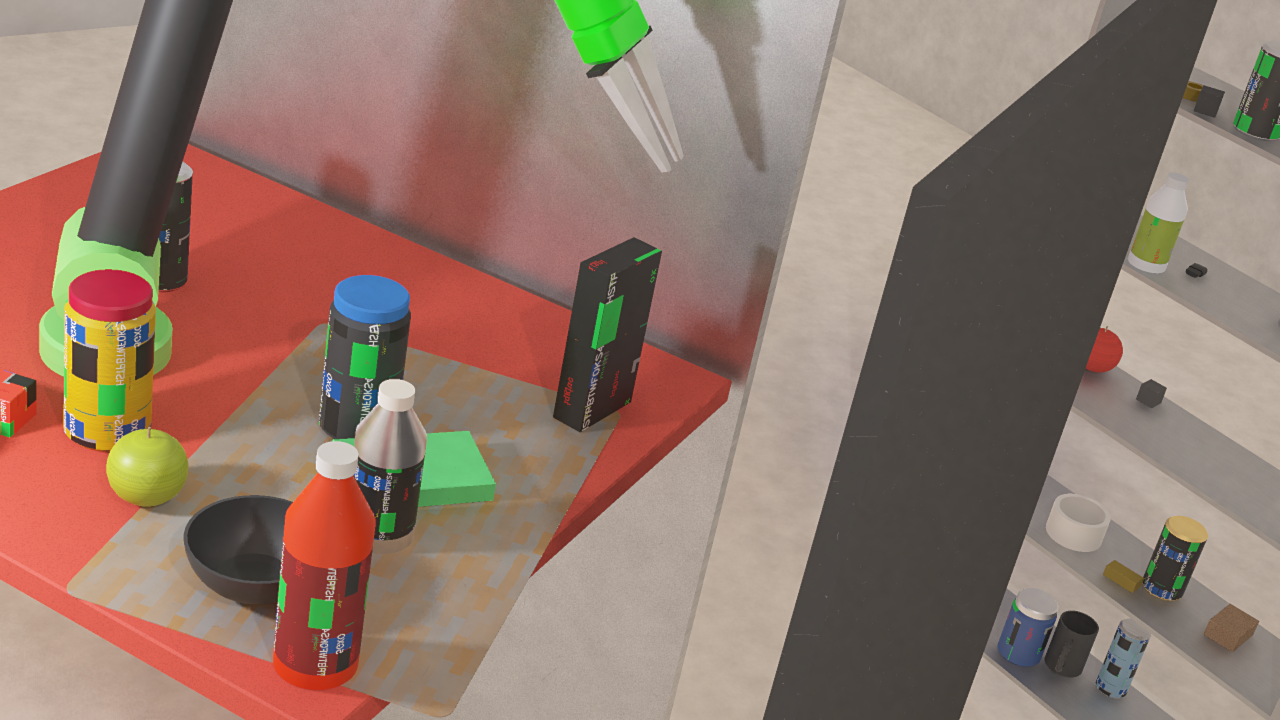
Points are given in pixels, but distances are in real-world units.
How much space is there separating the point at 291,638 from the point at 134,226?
0.47 m

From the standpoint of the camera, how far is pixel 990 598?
1.72m

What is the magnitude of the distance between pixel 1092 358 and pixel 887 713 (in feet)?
4.80

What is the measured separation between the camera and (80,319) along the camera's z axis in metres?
1.50

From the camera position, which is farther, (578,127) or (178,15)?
(578,127)

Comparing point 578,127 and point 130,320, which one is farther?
point 578,127

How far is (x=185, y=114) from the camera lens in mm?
1560

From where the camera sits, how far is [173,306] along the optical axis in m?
1.80

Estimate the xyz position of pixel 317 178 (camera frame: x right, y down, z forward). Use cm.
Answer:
(-38.4, -21.6, 207.3)

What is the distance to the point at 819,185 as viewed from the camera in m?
4.49

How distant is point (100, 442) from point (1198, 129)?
3.48 m

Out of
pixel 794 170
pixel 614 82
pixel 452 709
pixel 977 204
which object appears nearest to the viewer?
pixel 977 204

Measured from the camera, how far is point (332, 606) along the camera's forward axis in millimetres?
1312

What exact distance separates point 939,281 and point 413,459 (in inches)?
25.43

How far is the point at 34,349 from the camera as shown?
1687 millimetres

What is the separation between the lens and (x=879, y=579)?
1.14 m

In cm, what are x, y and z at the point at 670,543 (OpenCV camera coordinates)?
(3.5, 21.3, 202.2)
